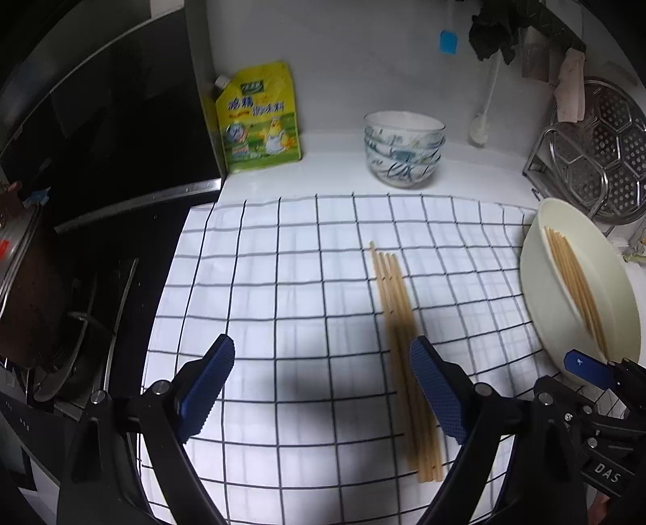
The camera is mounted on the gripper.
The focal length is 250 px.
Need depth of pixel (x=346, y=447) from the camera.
16.0 centimeters
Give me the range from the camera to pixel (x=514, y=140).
36.6 centimeters
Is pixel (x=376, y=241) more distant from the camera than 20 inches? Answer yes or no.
no
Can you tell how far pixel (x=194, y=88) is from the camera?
22.1 centimeters
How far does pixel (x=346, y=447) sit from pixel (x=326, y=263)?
18.1 centimeters
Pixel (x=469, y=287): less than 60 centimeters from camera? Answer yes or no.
yes
